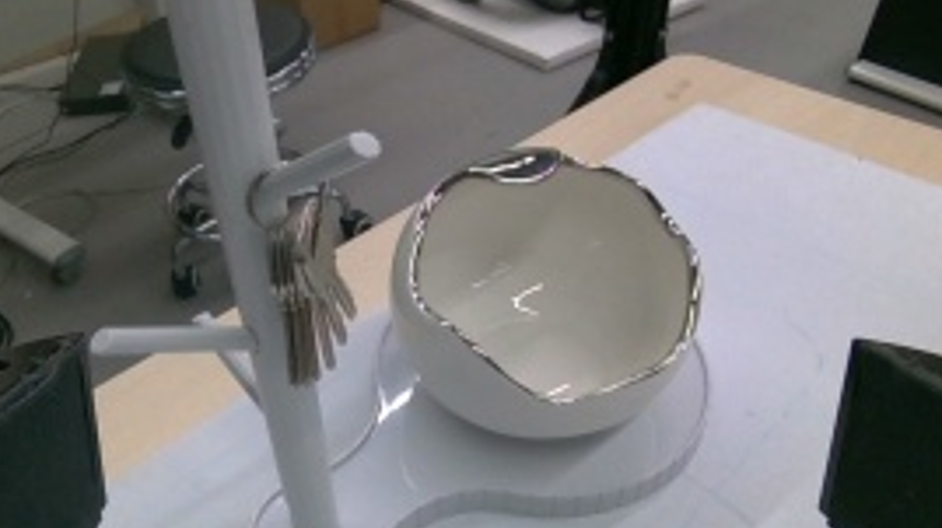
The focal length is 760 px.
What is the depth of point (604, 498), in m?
0.334
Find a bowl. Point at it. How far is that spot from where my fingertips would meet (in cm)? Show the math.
Where the fingertips would meet: at (450, 375), depth ≈ 11.4 cm
Bowl: at (548, 264), depth ≈ 38.7 cm
Ahead = object depth - fingertip depth = 38.7 - 11.4 = 27.3 cm
Right of the fingertips ≈ 7.3 cm
Down from the fingertips ≈ -3.9 cm
Distance = √(ahead² + right² + down²) = √(27.3² + 7.3² + (-3.9)²) = 28.5 cm
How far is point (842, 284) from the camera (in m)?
0.439
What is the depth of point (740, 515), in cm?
33.4
